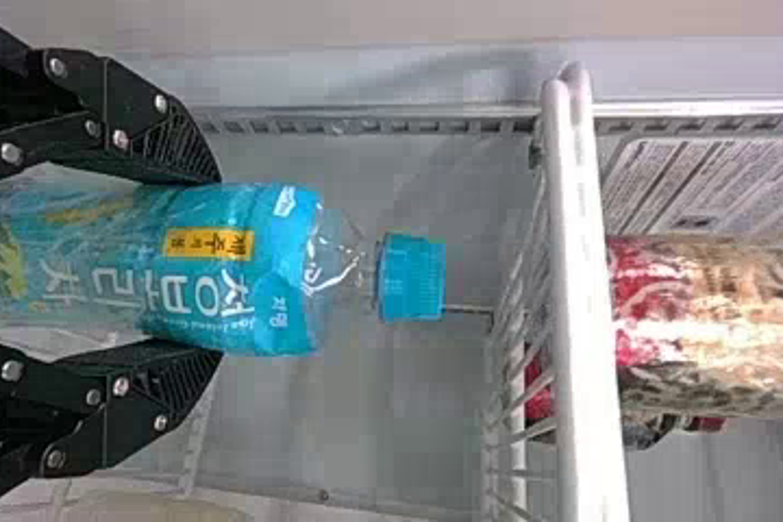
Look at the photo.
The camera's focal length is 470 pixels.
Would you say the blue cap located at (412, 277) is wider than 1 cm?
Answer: yes
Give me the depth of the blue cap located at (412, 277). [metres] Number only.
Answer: 0.18
